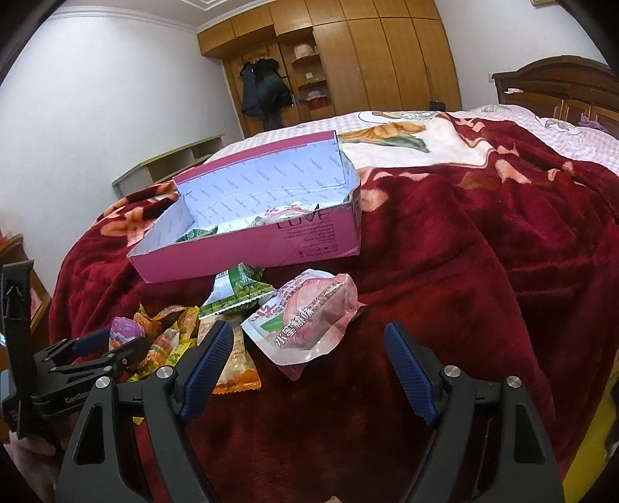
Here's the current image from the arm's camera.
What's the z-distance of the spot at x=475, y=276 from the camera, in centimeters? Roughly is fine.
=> approximately 12 cm
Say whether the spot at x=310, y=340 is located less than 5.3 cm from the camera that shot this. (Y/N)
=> N
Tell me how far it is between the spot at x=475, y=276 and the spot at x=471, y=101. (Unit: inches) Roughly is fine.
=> approximately 117 in
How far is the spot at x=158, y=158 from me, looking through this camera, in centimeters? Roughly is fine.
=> approximately 123 cm
